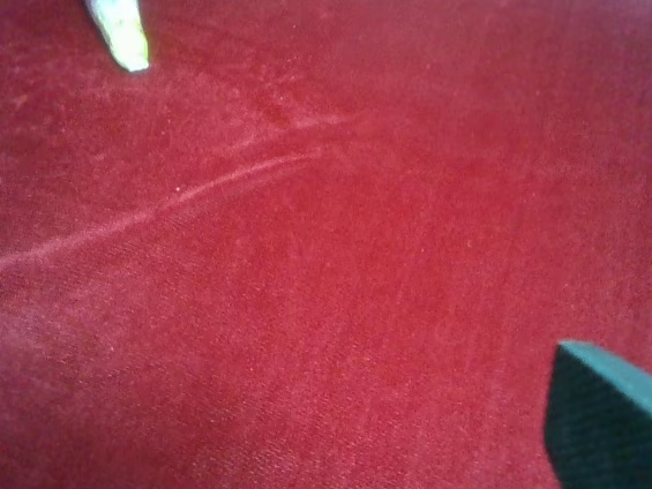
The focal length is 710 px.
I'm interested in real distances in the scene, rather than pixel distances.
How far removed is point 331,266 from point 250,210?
0.068m

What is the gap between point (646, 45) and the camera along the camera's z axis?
57.7cm

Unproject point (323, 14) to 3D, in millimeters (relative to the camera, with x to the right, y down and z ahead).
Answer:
(-2, -189, 586)

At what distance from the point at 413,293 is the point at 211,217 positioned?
13.8 cm

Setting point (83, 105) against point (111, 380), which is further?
point (83, 105)

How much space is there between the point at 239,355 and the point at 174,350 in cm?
3.7

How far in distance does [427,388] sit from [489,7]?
0.354 meters

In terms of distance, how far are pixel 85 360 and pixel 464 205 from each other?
0.255m

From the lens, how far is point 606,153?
0.506 meters

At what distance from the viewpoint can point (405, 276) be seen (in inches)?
17.19

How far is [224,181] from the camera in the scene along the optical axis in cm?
47.5

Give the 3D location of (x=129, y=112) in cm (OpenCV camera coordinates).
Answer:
(-14.0, -9.5, 51.0)

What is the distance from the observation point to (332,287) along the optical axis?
429 millimetres

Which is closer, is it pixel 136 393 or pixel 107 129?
pixel 136 393

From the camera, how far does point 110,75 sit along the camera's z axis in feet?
1.743

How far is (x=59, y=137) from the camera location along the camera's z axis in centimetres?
49.3

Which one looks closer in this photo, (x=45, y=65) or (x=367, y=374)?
(x=367, y=374)

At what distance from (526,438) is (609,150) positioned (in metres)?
0.232

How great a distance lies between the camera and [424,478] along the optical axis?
365 mm

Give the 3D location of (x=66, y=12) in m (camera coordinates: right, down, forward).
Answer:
(-0.207, -0.185, 0.571)

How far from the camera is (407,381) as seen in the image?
396mm
